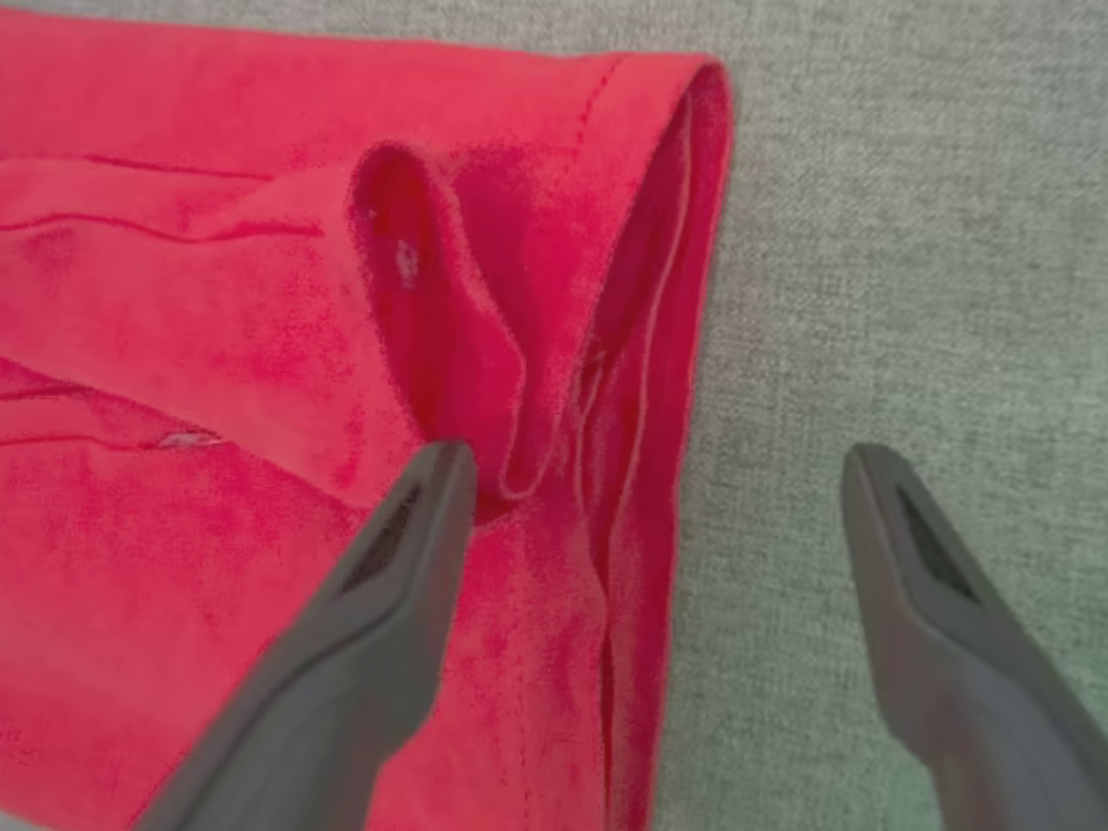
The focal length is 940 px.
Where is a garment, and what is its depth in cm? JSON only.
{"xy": [2, 254], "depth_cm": 15.0}
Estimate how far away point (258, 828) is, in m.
0.062
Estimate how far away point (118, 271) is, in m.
0.139
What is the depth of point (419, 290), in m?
0.115
